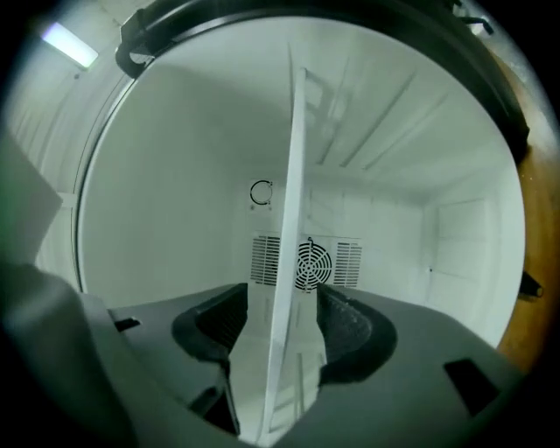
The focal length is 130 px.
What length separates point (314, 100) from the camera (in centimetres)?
9.7

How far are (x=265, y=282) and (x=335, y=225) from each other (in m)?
0.164

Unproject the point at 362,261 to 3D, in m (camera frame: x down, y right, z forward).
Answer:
(0.074, 0.154, 0.218)

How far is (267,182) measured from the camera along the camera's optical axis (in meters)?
0.238

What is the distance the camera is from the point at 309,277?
0.221 meters

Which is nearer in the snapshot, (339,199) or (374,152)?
(374,152)

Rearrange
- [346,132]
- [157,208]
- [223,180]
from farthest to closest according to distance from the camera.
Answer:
1. [223,180]
2. [346,132]
3. [157,208]

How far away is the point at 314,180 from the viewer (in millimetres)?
233

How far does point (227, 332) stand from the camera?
0.207ft

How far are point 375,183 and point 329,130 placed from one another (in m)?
0.160

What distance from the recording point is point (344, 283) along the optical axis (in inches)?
8.53

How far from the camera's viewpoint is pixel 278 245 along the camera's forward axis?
0.232 m

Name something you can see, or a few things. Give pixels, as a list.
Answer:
- shelf (289,255)

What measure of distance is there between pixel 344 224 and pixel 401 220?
13.4cm

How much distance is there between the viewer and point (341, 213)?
0.227 meters

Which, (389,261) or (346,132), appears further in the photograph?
(389,261)

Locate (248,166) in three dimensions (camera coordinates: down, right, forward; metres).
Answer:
(-0.105, -0.059, 0.237)

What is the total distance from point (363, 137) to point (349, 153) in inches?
1.54
